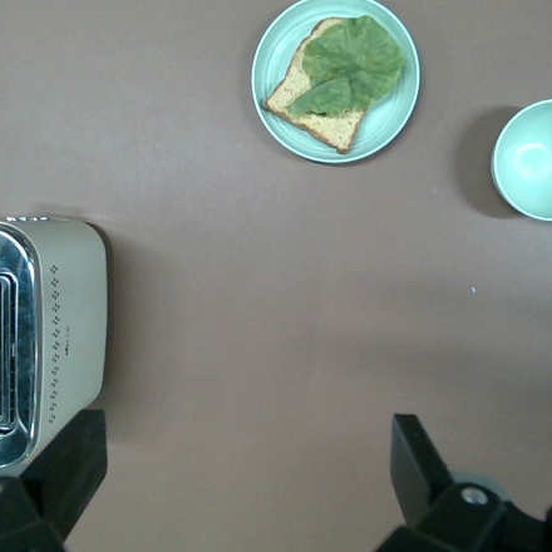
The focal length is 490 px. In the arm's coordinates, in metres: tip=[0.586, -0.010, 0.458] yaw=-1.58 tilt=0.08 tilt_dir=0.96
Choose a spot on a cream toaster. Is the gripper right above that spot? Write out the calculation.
Cream toaster: pixel (1, 339)
Spot straight below the gripper: (295, 288)
Gap right in the picture: about -0.293 m
Gap up in the picture: about -0.029 m
Picture right, in the arm's axes = (cos(yaw), sin(yaw)) = (cos(-1.58), sin(-1.58)) = (-0.009, -1.000)
Picture up, in the arm's axes = (-sin(yaw), cos(yaw)) = (1.000, -0.009)
Move = gap right * picture right + gap up * picture up = -0.293 * (-0.009, -1.000) + (-0.029) * (1.000, -0.009) = (-0.026, 0.293) m
Goal = tip + move = (0.586, -0.010) + (-0.026, 0.293) = (0.560, 0.283) m
Length of the move = sqrt((-0.026)^2 + 0.293^2) = 0.294 m
Lined up (within 0.02 m)? 0.294 >= 0.02, so no
